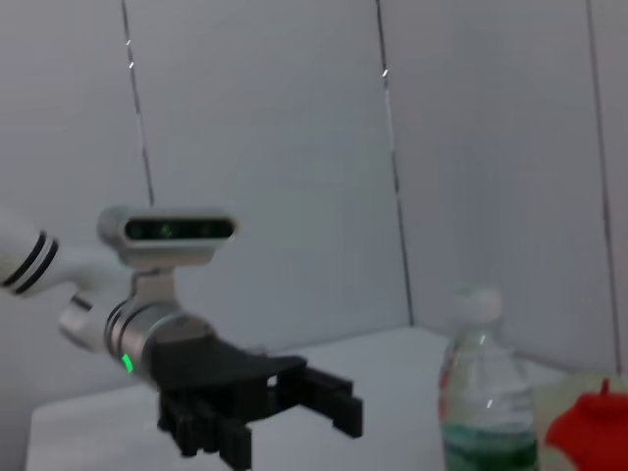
- Find the distance between the bottle near (481,396) and the camera.
- ~360 mm.
- Estimate the camera's range to the surface at (392,238).
- ~1000 mm.
- distance from the bottle near (481,396) to the surface at (186,392)?
- ~173 mm.
- For this image, determine the depth of the surface at (565,433).
- ~451 mm.
- Say whether the surface at (186,392) is located less than 800 mm from the camera that shot this. Write 1 for yes and 0 for no.
- 1
